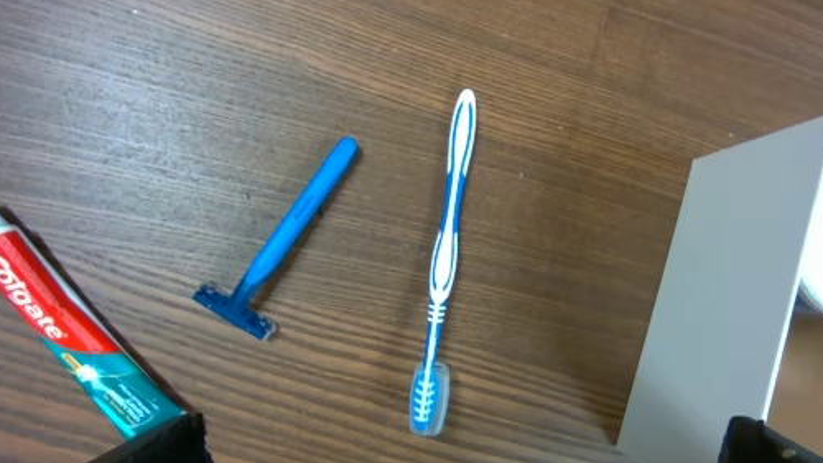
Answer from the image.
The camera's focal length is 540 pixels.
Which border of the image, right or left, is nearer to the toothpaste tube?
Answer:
Left
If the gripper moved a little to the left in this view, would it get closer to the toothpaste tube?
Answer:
Yes
